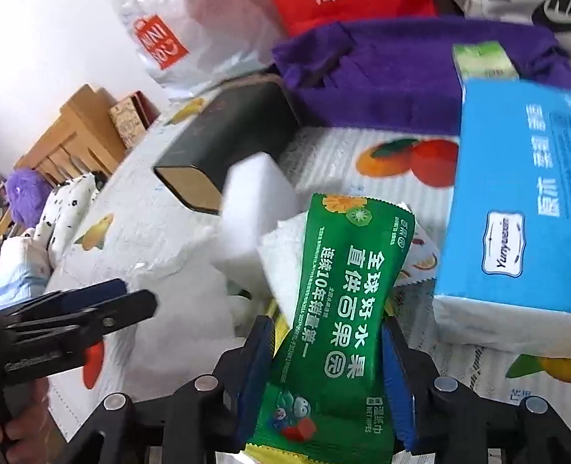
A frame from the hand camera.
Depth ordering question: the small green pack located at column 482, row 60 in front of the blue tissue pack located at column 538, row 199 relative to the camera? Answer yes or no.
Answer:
No.
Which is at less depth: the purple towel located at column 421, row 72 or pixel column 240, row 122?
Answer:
Pixel column 240, row 122.
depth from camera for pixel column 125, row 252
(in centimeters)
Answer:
31.0 cm.
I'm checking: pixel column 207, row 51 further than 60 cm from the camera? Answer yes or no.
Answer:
No.
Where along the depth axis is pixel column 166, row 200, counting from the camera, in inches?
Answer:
13.0 in.
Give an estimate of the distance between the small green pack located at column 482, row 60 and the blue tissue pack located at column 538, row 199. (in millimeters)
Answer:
202 mm.
